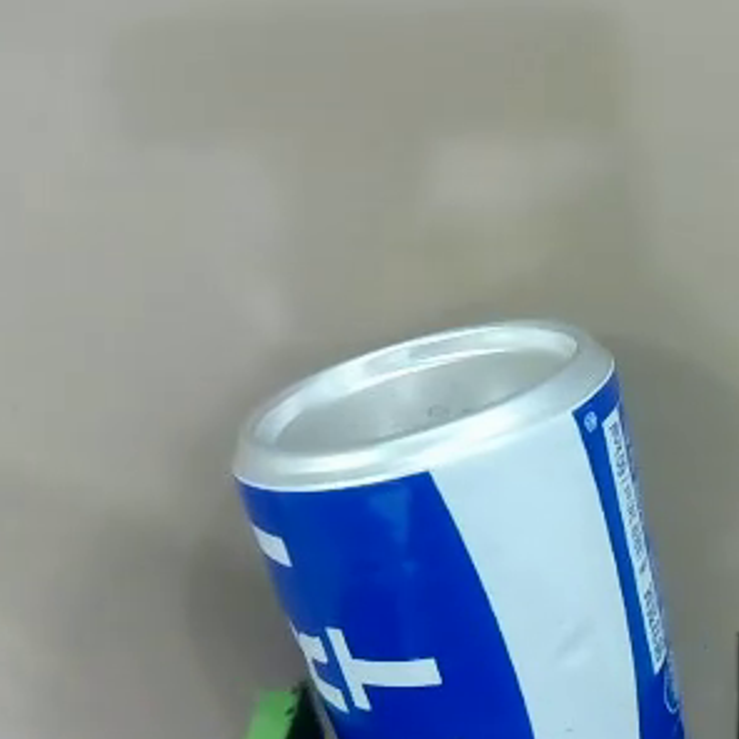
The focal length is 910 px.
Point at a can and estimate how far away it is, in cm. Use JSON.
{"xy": [440, 488], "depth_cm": 9.3}
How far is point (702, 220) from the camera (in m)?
0.138
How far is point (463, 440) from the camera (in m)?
0.094
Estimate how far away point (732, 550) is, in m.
0.157
